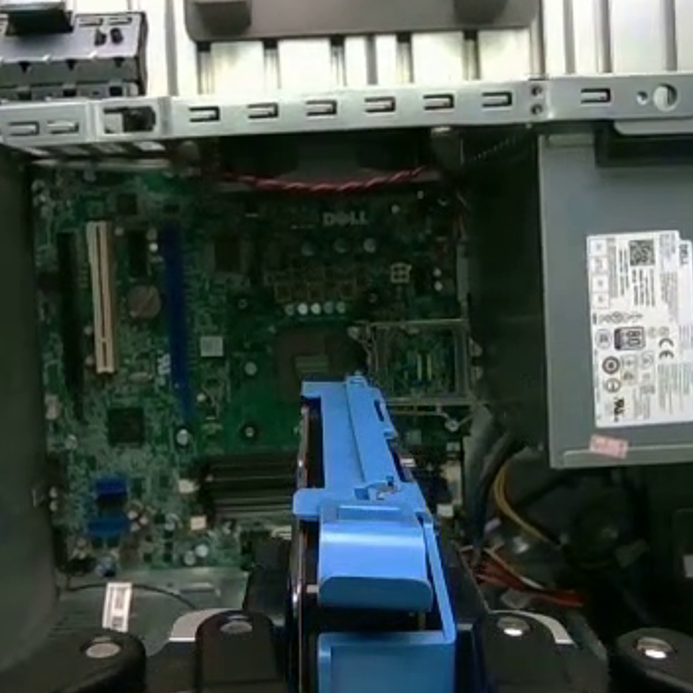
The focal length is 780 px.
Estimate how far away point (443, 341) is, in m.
0.450
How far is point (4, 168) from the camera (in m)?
0.402
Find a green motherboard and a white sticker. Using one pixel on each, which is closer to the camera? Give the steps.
Green motherboard: pixel (193, 300), depth: about 45.1 cm
White sticker: pixel (640, 272), depth: about 31.0 cm
Depths: 31.0 < 45.1
Closer: white sticker
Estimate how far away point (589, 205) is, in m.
0.309
